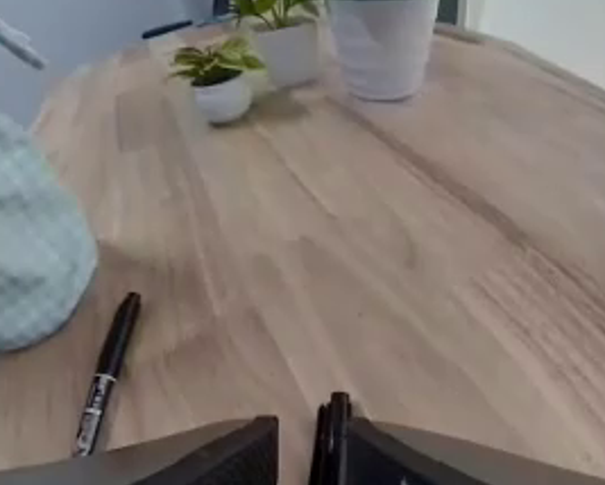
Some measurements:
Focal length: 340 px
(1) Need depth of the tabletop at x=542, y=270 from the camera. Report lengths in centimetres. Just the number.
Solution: 15.6
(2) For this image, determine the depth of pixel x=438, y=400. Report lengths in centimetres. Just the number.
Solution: 12.4
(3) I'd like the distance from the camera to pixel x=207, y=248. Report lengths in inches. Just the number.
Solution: 8.2
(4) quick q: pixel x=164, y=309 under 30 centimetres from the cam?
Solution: yes
